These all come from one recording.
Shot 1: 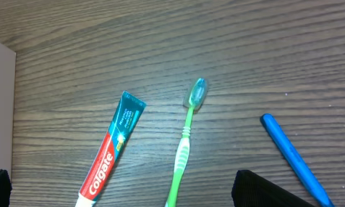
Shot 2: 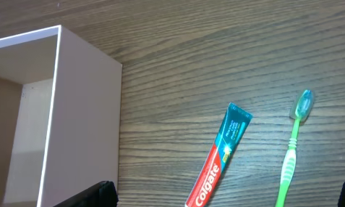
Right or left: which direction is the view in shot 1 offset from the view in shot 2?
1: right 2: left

1

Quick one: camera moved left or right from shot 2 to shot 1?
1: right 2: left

1

